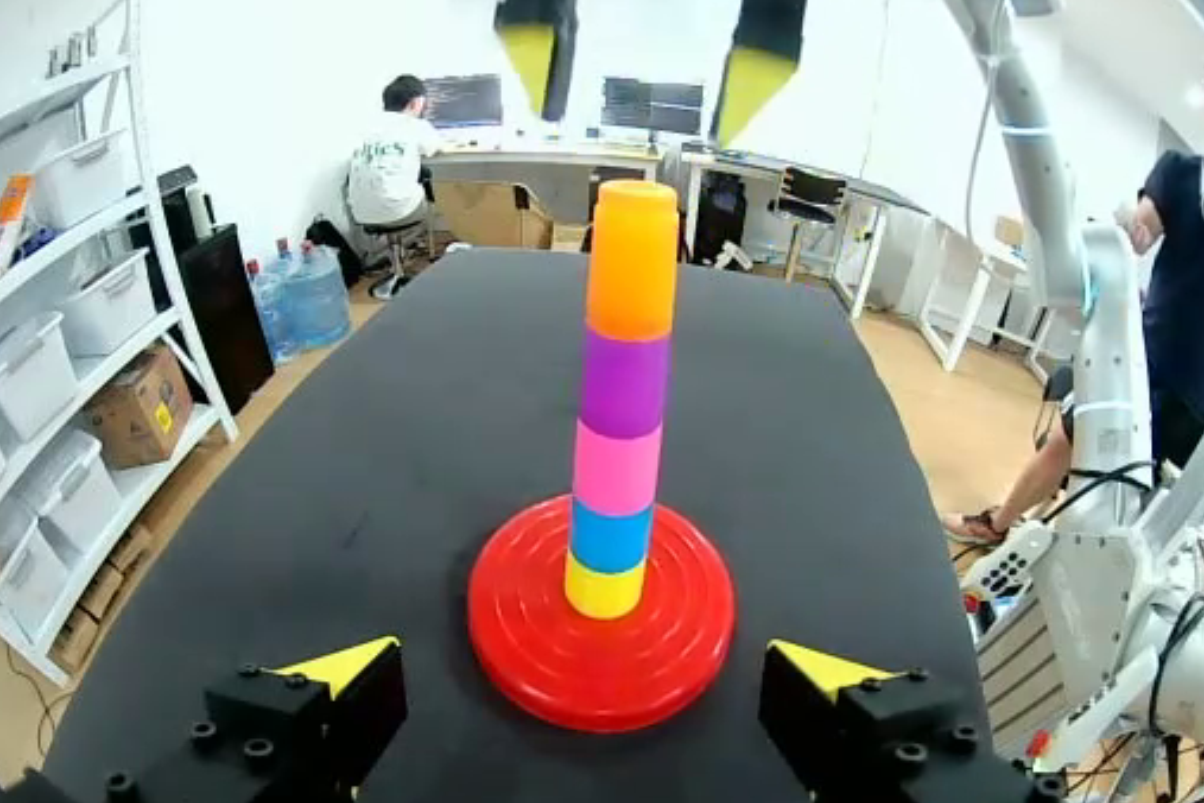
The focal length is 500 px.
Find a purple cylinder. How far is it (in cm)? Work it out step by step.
Location: (623, 393)
Opposite edges: (583, 382), (666, 388)
Size in the image = √((666 - 583)² + (388 - 382)²) = 83 px
Real size ≈ 3.3 cm
Distance = focal length × real size / size in the image = 500 × 3.3 / 83 = 19.9 cm
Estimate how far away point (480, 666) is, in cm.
28.6
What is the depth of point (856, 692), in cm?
6.7
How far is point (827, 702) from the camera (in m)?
0.073
